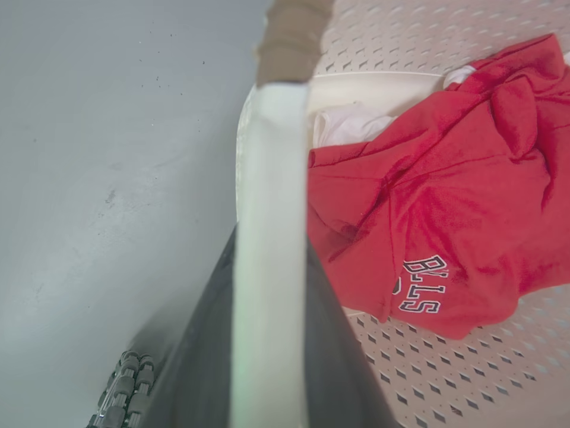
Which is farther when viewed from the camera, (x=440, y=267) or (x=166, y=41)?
(x=166, y=41)

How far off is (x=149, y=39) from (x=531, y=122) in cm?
43.4

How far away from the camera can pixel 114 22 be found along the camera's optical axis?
1.195ft

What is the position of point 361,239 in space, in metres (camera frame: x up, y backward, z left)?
(-0.018, -0.210, -0.055)

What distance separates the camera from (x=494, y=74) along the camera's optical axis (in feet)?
0.701

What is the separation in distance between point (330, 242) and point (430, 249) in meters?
0.072

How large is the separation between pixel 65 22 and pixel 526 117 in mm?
512

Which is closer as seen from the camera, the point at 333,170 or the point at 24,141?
the point at 333,170

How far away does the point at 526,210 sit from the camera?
198 mm

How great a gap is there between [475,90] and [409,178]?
3.67 inches

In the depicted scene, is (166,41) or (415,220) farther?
(166,41)

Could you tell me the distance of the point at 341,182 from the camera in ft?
0.707

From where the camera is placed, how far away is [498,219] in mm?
199

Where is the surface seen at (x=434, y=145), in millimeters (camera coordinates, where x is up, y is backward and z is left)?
(49, -206, -106)

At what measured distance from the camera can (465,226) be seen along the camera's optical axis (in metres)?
0.201

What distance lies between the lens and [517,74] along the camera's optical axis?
0.664ft

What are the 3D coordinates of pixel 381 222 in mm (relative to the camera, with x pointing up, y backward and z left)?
(-6, -207, -68)

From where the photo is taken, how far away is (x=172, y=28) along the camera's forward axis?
383 millimetres

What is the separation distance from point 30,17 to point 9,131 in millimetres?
149

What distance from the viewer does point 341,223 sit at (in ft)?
0.734

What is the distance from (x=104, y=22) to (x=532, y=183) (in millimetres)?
498
